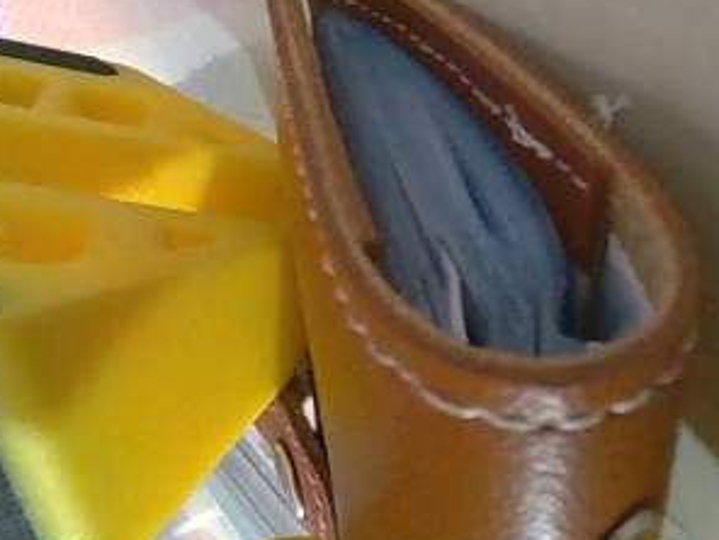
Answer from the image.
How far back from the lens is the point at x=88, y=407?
8.9 centimeters.
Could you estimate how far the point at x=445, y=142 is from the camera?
7.6 centimeters.
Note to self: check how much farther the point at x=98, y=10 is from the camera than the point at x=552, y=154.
13.1 centimeters.
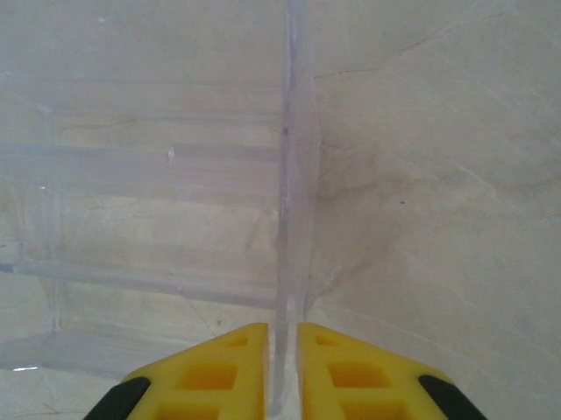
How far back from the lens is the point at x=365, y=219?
12.0 centimeters.
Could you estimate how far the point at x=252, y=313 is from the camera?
13.2 centimeters.
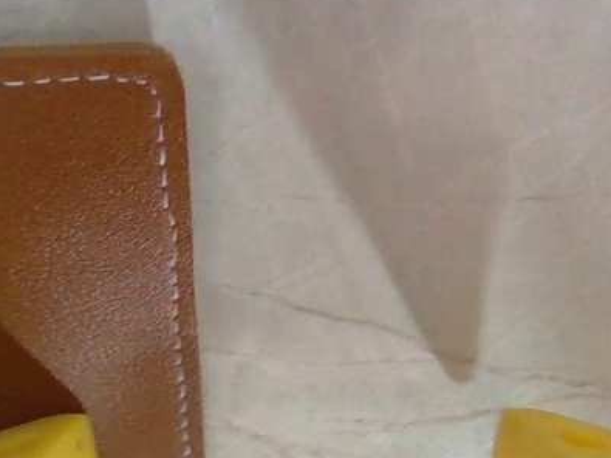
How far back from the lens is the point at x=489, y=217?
8.4 centimeters.
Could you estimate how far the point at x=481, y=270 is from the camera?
8.8 centimeters.
